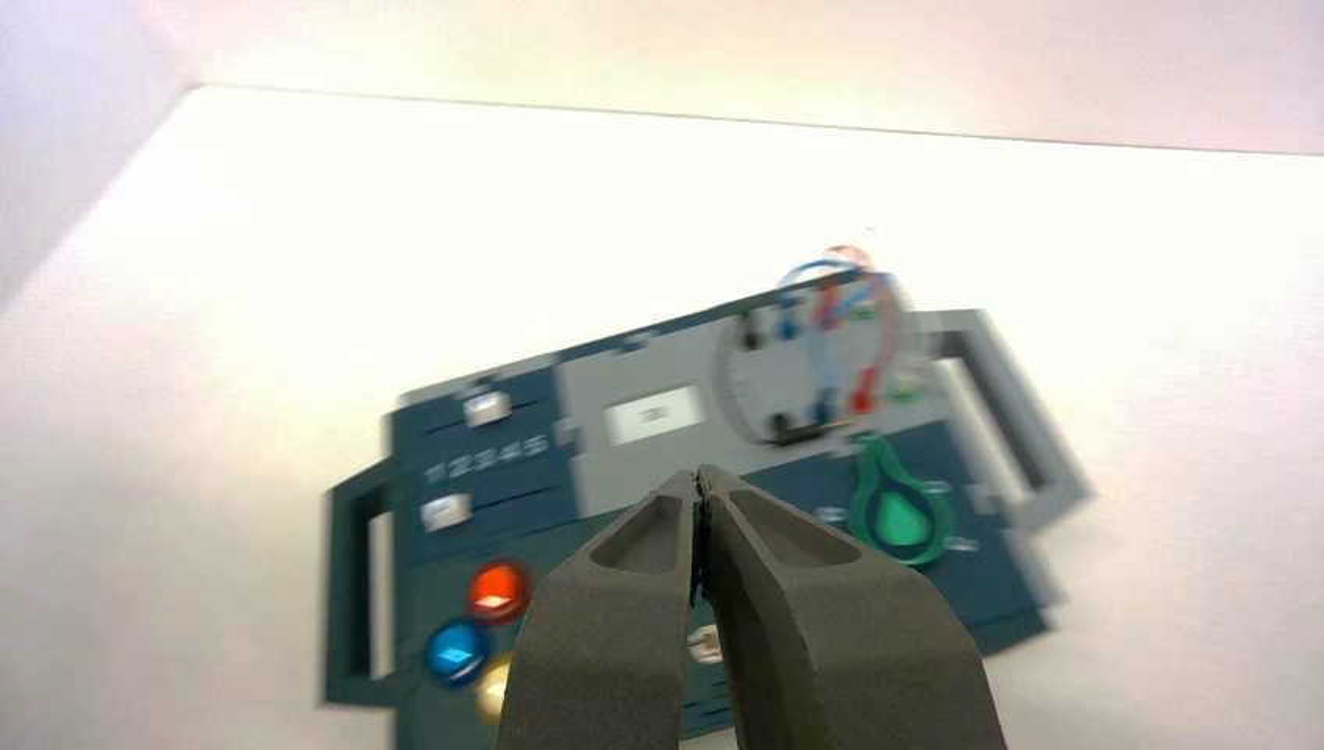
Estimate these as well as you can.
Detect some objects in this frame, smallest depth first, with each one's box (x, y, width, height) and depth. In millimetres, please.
1. green cable hook: [848, 433, 104, 134]; 305 mm
2. blue button: [426, 619, 64, 69]; 321 mm
3. red button: [468, 562, 63, 63]; 331 mm
4. red cable: [826, 245, 73, 169]; 359 mm
5. gray task board: [325, 272, 763, 478]; 362 mm
6. black cable: [714, 323, 62, 122]; 372 mm
7. blue cable: [778, 259, 82, 157]; 380 mm

